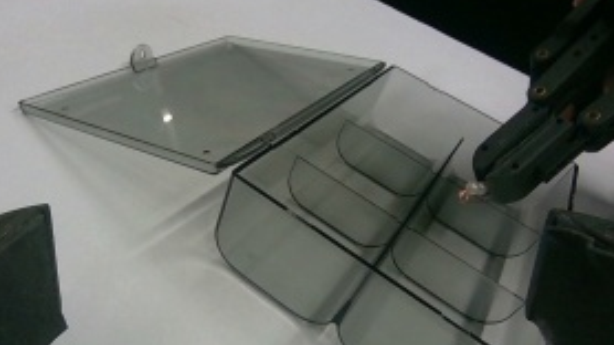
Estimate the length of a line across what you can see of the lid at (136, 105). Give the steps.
Actual size ≈ 15.5 cm
Opposite edges: (20, 105), (332, 105)
Apparent size = 332 − 20 = 312 px
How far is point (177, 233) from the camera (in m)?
0.211
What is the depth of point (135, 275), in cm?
18.8
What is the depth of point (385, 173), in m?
0.288
